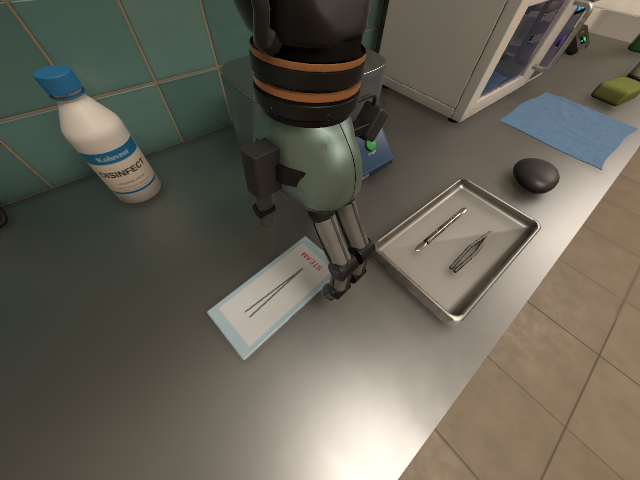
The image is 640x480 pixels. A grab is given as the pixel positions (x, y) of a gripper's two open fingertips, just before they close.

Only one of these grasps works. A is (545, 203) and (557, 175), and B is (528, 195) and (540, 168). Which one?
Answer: B

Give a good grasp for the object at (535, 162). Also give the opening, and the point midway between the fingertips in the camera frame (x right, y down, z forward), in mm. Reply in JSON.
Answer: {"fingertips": [[504, 166], [557, 194]], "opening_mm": 88, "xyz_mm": [355, -102, 418]}

